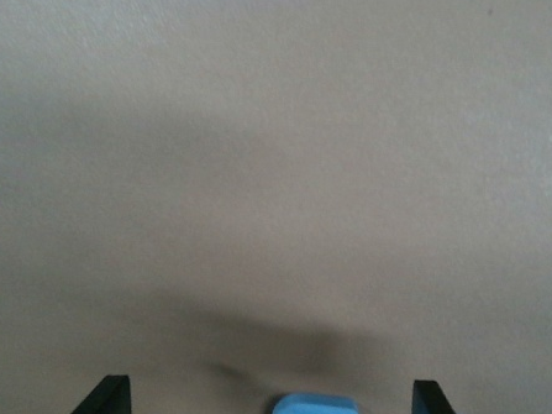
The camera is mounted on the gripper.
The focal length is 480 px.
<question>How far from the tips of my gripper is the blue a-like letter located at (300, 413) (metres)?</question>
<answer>0.020 metres</answer>
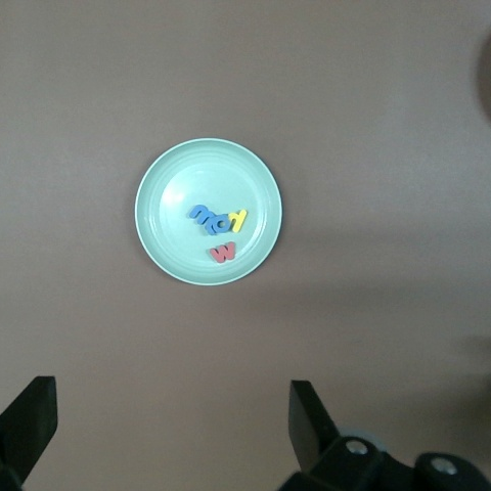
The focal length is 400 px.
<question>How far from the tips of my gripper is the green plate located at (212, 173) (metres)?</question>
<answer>0.426 metres</answer>
